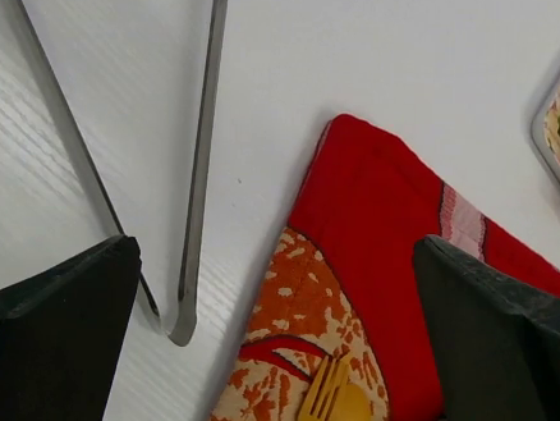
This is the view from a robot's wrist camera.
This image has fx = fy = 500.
**Question:** 0.5 m: is the point at [436, 82] farther than that from the camera? Yes or no?
**Answer:** No.

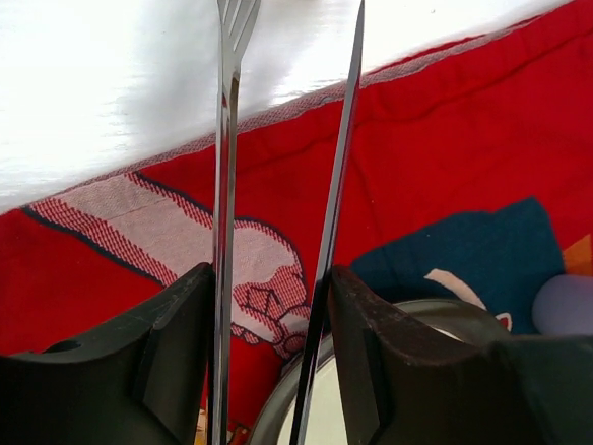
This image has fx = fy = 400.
**Question:** 0.12 m: is the point at [522, 146] farther than that from the camera? Yes or no?
**Answer:** Yes.

